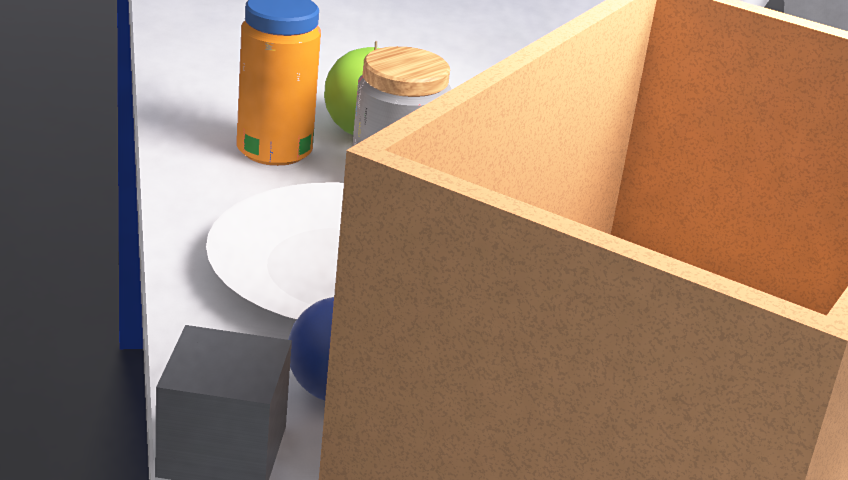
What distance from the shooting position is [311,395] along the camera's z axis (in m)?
0.89

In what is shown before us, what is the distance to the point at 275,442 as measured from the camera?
82.0 centimetres

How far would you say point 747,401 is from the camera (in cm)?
63.4

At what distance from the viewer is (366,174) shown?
70.3 centimetres

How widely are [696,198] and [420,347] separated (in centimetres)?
37.1

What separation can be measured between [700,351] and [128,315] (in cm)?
161.4

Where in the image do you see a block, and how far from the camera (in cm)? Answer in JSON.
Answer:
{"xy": [221, 406], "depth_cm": 77.6}

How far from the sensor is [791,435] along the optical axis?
0.63m

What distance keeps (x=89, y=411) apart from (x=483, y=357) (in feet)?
4.70

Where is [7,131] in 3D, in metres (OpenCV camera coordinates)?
(-0.824, -0.215, 2.766)

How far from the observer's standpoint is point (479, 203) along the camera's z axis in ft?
2.20

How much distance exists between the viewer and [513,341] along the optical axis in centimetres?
69.3

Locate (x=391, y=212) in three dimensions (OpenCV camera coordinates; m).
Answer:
(-0.016, -0.014, 0.703)

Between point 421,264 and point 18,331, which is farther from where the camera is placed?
point 18,331

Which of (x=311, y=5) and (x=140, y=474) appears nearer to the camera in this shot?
(x=311, y=5)

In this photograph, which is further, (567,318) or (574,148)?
(574,148)

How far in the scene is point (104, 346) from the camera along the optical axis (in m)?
2.17

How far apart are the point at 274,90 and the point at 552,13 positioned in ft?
1.68
